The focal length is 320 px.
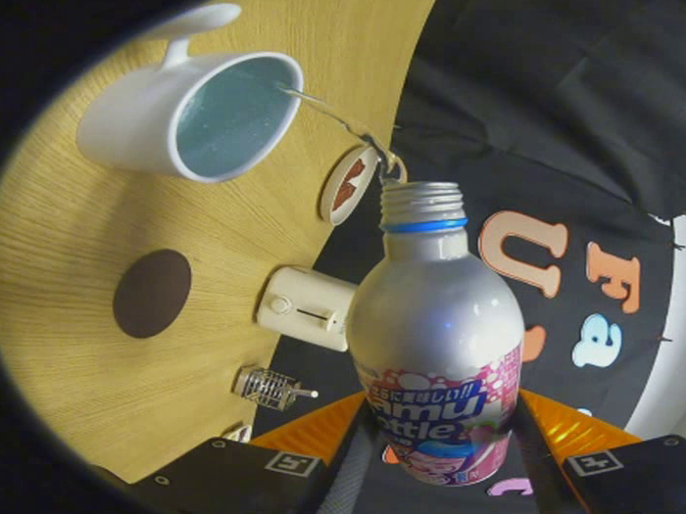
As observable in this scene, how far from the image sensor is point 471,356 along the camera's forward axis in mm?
85

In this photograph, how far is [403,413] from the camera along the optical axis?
0.100 metres

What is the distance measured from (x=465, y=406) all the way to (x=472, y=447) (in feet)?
0.106

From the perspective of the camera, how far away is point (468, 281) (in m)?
0.093

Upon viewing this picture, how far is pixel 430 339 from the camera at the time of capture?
8.7 centimetres

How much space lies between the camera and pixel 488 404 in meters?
0.091

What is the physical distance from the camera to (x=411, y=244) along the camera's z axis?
97mm

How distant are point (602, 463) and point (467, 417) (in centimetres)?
5.3

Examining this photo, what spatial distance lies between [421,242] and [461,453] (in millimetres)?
100

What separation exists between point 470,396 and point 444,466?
0.177 ft

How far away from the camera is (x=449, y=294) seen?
0.090m

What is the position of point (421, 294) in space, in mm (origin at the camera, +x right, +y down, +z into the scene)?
(23, 13, 92)

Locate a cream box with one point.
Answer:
(306, 307)

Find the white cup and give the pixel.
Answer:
[193,116]

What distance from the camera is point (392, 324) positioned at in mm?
93

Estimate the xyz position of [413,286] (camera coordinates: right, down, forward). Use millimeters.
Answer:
(21, 10, 95)
